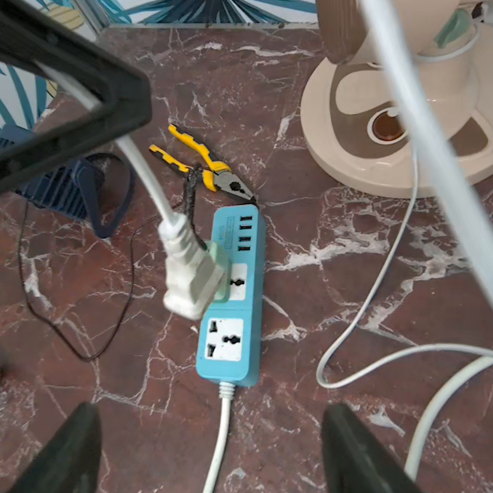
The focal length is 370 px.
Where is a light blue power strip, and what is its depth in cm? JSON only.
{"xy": [230, 327], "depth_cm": 33.1}
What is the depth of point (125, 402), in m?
0.368
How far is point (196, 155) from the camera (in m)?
0.487
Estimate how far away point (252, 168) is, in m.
0.442
